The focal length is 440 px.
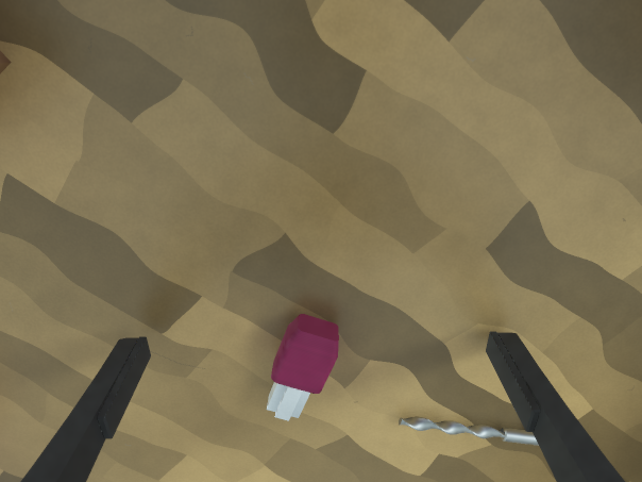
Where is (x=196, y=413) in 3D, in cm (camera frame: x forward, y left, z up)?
(16.4, 4.7, -6.5)

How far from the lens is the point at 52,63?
0.110 meters

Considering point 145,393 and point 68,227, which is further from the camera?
point 145,393

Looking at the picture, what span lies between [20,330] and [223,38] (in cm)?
11.9

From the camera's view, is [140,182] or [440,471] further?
[440,471]

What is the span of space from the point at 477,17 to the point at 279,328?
0.105 metres

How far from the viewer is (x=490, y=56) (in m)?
0.107

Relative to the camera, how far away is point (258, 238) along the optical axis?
0.131 metres

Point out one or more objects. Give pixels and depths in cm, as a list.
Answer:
- plug (302, 364): 13.7 cm

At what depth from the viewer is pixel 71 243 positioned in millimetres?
133

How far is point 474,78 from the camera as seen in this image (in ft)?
0.359

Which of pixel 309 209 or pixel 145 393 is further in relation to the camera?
pixel 145 393

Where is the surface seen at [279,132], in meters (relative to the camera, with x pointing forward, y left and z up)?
(0.117, 0.011, 0.029)

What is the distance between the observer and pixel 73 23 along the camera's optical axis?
0.106 metres

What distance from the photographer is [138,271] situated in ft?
0.449

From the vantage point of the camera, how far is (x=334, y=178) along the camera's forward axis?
122 millimetres
